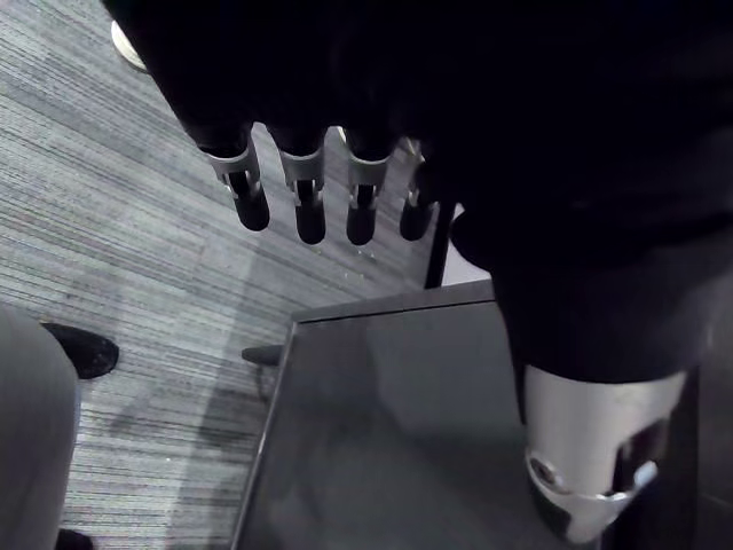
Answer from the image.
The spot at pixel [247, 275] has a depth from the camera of 66.0cm.
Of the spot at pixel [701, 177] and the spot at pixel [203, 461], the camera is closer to the spot at pixel [701, 177].
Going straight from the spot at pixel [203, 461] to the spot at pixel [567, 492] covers 67.7cm.
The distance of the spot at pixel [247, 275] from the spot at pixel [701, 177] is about 68.2cm.
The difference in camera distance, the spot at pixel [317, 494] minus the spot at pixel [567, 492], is 24.1cm.
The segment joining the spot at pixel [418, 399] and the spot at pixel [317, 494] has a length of 15.0cm.
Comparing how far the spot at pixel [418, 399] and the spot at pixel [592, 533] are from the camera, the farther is the spot at pixel [418, 399].
